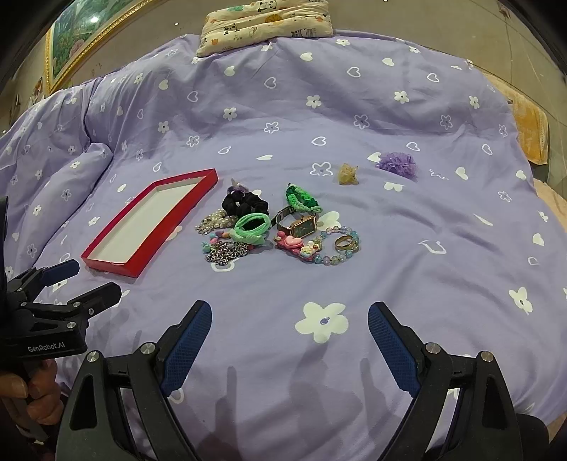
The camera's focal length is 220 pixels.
- Measured from the camera, is the yellow clip at (347, 174) farther than the gold watch at (299, 227)? Return a boolean.
- true
- Measured from the camera, is the black scrunchie at (245, 204) farther than the spot at pixel (250, 328)? Return a boolean.
- true
- Measured from the camera, is the spot at pixel (333, 283) farther than the spot at pixel (361, 355)? Return a boolean.
- true
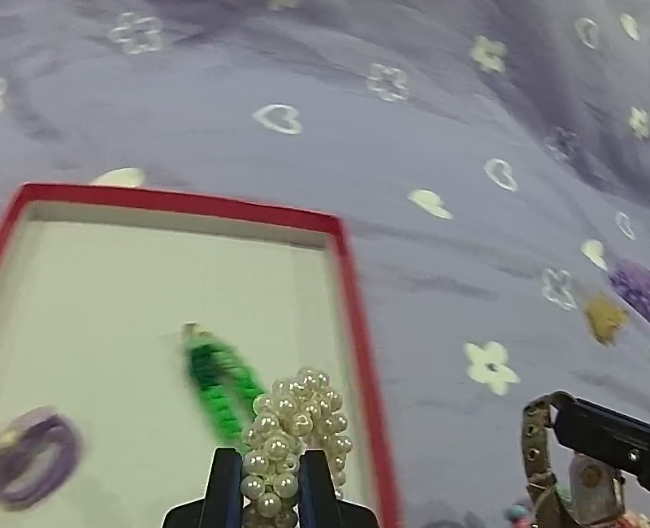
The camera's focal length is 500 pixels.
- Measured from the camera, is the spot at pixel (369, 382) farther than the spot at pixel (293, 322)? Return a boolean.
- false
- Measured from the camera, is the spot at pixel (455, 343) farther than the spot at pixel (435, 491)? Return a boolean.
- true
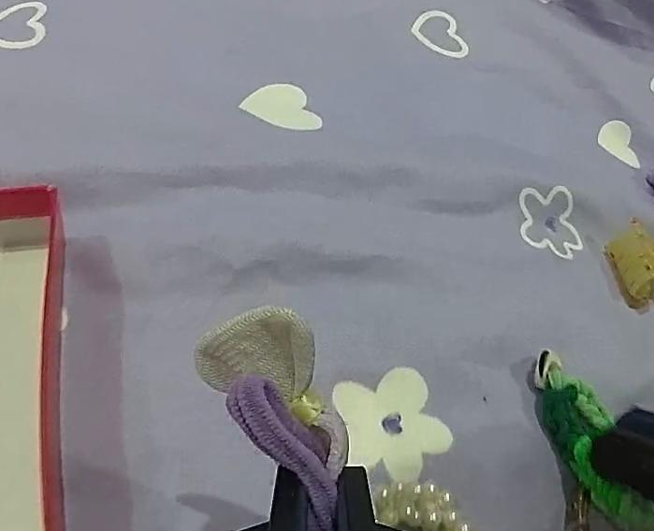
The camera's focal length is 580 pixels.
- Measured from the camera, is the spot at pixel (317, 500) farther than the purple flowered bedspread at (205, 116)? Return a boolean.
- false
- Measured from the camera, is the spot at pixel (522, 492) farther than the spot at pixel (13, 513)? Return a boolean.
- true
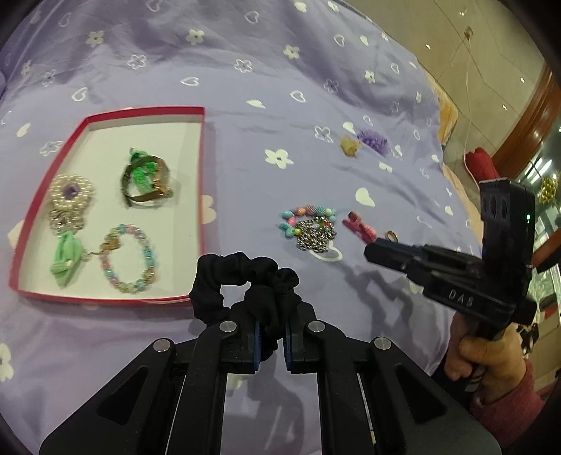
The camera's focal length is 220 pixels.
- Measured from the camera, is the green-and-gold clip at (147, 179) farther than the spot at pixel (447, 297)? Return a boolean.
- true
- Measured from the camera, is the spot at pixel (407, 138) farther than the spot at pixel (208, 114)? Return a boolean.
- true
